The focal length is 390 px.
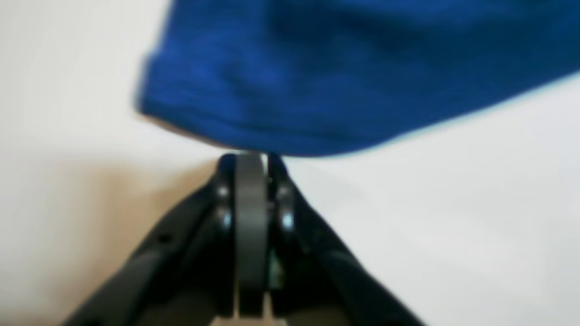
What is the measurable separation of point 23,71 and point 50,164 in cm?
3.6

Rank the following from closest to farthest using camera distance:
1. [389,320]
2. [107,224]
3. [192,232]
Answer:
[389,320]
[192,232]
[107,224]

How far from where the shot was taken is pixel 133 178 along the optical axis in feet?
0.434

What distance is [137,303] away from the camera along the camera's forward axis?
6.2 cm

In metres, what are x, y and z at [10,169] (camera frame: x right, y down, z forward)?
(-0.111, 0.002, 0.142)

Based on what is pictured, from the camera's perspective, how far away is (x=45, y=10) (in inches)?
5.25

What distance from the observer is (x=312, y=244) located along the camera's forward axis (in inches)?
3.25

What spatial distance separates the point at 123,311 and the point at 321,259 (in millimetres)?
38

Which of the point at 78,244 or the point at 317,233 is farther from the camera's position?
the point at 78,244

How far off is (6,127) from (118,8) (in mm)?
66

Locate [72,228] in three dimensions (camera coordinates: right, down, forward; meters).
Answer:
(-0.083, 0.025, 0.137)

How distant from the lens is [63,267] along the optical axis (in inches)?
5.47

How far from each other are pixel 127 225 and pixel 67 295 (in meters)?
0.042

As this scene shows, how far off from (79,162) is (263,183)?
7.9cm

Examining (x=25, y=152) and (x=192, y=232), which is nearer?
(x=192, y=232)

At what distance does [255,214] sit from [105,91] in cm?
7.8

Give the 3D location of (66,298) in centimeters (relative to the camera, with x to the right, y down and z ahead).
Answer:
(-8.8, 5.4, 14.0)

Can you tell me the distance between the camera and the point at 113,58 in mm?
132

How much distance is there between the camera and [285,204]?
9.6 centimetres

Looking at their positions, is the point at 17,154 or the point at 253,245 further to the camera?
the point at 17,154

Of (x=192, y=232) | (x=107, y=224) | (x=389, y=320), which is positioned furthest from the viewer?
(x=107, y=224)

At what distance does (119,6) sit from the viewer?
13.1 centimetres

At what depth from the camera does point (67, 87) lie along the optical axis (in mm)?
134
